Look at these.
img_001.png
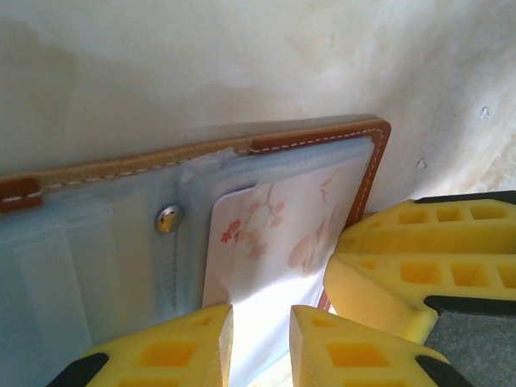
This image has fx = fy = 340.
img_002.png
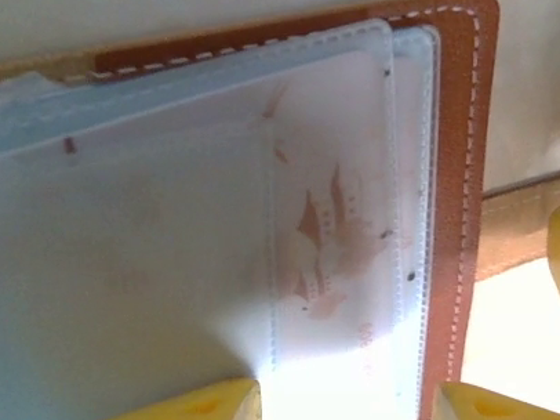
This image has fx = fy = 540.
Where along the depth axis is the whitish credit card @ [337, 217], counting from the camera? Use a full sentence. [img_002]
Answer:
The whitish credit card @ [337, 217] lies at roughly 3 inches from the camera.
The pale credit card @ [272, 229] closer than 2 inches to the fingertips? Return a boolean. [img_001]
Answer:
True
